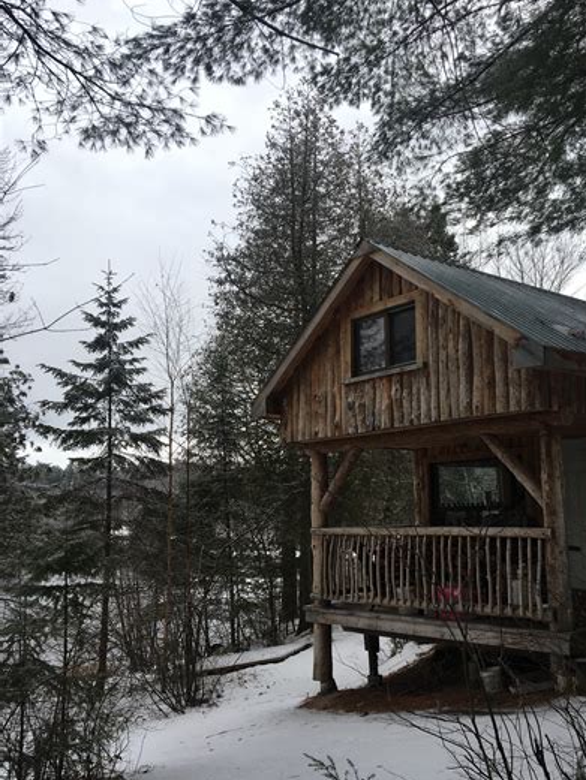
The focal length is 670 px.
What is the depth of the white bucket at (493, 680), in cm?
808.6
